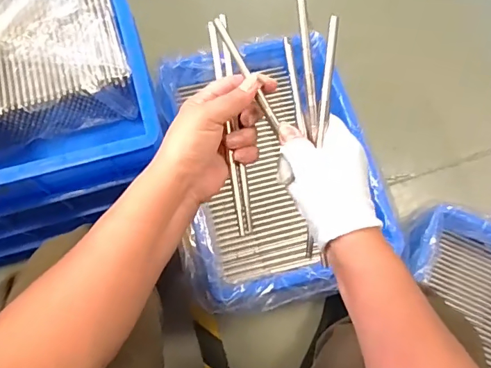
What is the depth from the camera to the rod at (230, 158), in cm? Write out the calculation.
Edge pixels: (212, 22), (244, 235)
Actual size across the view ~ 20.9 cm
Size in pixels = sqrt((244 - 212)**2 + (235 - 22)**2) = 215 px
Focal length ~ 440 px
Distance from the camera = focal length * actual size / size in pixels = 440 * 20.9 / 215 = 42.8 cm
